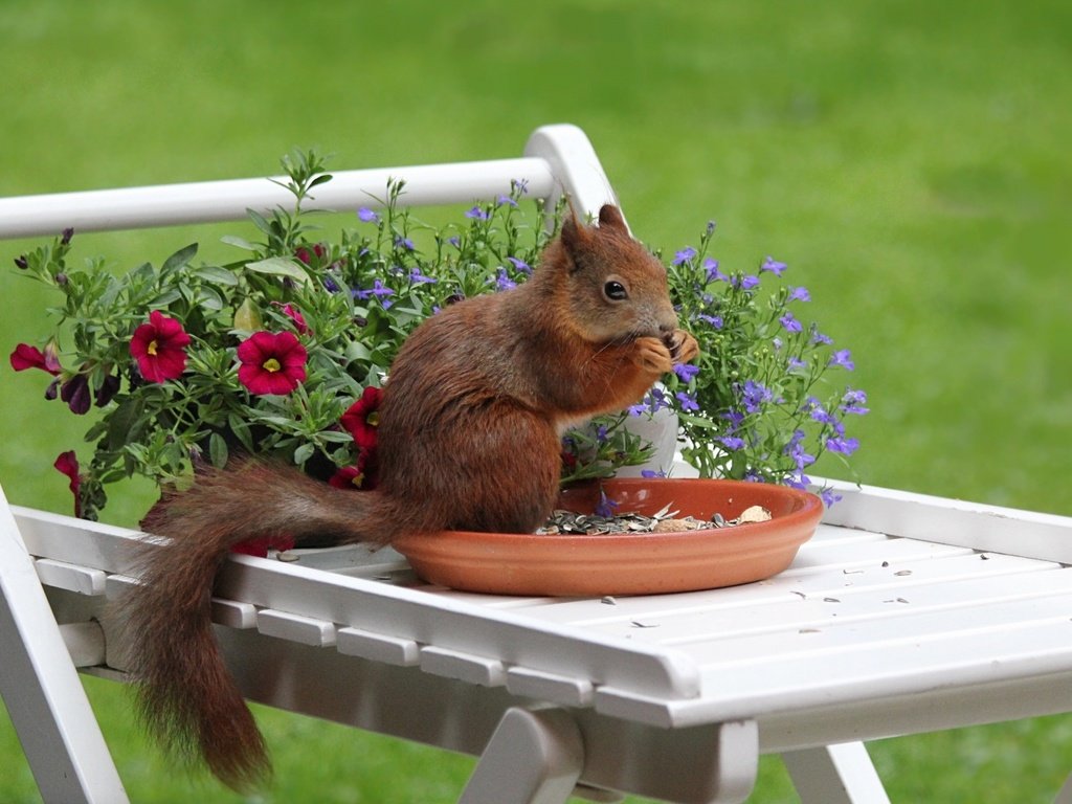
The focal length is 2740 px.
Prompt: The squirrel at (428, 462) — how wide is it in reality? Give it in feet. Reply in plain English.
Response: Maybe 0.3 ft.

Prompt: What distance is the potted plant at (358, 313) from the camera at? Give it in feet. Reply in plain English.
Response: The camera is 4.9 ft from the potted plant at (358, 313).

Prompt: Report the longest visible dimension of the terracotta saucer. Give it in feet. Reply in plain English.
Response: around 0.6 ft

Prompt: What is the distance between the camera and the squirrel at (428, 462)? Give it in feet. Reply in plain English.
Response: Somewhere near 4.3 ft.

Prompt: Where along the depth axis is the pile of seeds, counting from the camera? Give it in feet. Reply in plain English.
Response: About 4.6 ft.

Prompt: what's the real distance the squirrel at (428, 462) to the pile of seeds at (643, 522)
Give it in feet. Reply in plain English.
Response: About 0.5 ft, straight-line.

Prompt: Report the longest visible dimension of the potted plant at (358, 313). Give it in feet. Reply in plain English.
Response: That's around 1.5 ft.

